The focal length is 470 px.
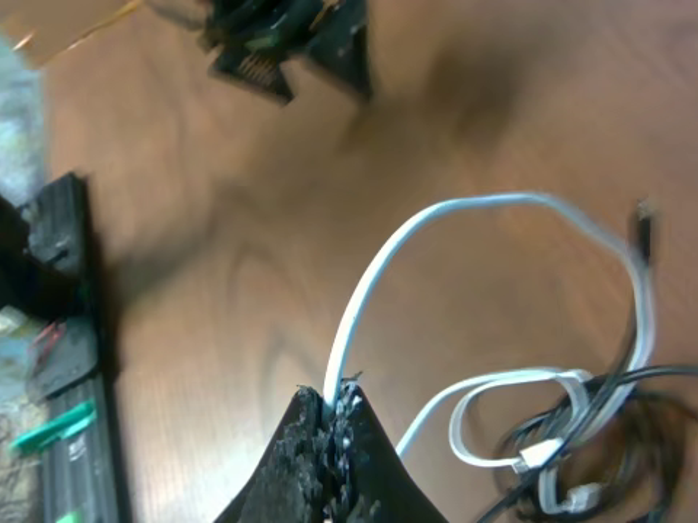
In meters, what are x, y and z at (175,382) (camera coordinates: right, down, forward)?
(-0.160, 0.112, 0.424)

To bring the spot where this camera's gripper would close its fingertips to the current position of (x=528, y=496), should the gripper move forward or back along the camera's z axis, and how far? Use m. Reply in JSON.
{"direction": "forward", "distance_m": 0.219}

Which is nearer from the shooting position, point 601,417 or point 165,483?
point 601,417

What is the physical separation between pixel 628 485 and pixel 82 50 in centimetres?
93.5

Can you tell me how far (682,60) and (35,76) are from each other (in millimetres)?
922

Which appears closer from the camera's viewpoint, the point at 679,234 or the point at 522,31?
the point at 679,234

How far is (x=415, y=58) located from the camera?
0.54m

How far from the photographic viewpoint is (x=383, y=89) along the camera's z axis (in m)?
0.53

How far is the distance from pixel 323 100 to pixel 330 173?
0.11m

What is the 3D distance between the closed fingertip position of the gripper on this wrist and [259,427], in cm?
31.3

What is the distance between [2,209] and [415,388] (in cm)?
37.8

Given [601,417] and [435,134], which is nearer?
[601,417]

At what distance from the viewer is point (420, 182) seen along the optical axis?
454 millimetres

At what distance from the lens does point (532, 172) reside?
1.402ft

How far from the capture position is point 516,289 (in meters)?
0.38

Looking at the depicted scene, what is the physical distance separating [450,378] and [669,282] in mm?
172

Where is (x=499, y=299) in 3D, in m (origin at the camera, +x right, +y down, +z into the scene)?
(0.118, 0.030, 0.381)

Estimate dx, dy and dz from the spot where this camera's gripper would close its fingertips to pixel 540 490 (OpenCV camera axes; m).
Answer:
(0.130, 0.114, 0.218)

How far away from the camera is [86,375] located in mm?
419

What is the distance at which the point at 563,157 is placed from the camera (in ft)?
1.40

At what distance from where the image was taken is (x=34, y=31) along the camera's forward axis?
2.486ft

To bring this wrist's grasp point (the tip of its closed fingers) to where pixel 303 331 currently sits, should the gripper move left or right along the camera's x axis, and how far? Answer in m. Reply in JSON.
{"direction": "left", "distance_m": 0.034}

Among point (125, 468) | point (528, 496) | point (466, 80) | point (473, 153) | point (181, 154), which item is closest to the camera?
point (528, 496)

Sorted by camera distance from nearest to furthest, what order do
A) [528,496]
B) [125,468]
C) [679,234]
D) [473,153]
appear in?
1. [528,496]
2. [679,234]
3. [125,468]
4. [473,153]

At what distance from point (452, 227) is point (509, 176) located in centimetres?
7.1

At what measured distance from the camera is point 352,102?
531 mm

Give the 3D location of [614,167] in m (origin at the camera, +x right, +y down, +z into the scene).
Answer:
(0.223, -0.079, 0.409)
